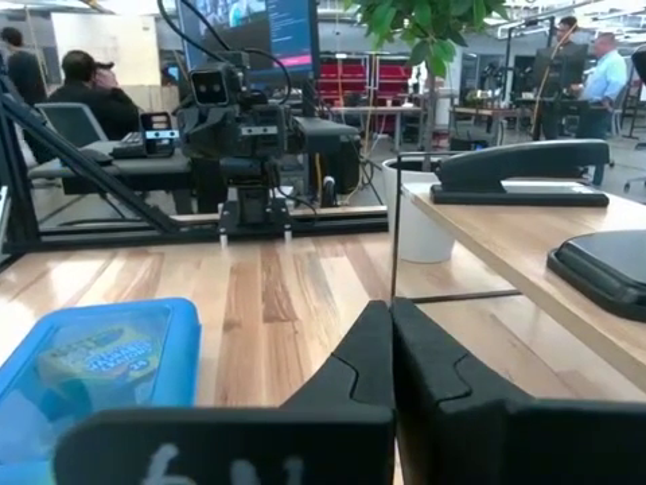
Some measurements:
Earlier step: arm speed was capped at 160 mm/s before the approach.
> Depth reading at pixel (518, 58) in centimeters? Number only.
381.3
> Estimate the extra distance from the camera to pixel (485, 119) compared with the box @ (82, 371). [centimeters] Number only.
350.7
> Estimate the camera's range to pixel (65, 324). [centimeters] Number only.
38.6
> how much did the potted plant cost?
Can't tell the plant's price from a photo.
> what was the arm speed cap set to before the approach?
160 mm/s
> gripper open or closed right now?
closed
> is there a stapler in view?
yes, there is
